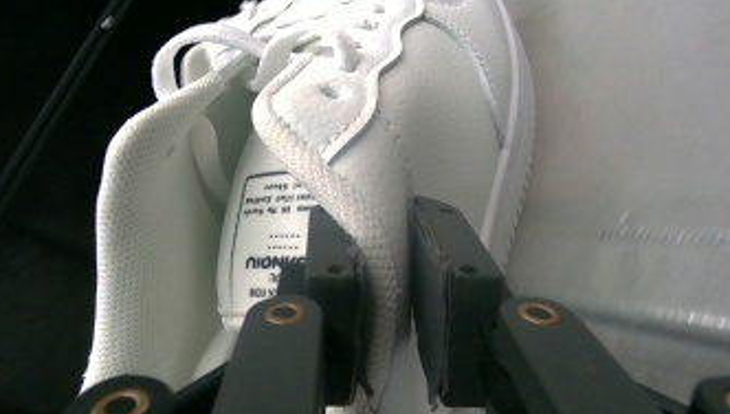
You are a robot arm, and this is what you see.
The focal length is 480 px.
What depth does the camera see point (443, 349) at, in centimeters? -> 7.6
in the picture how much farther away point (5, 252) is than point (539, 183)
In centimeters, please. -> 86.8
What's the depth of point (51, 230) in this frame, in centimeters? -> 111.5
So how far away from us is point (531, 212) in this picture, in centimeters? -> 18.1
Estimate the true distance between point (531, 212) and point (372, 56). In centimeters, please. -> 8.8
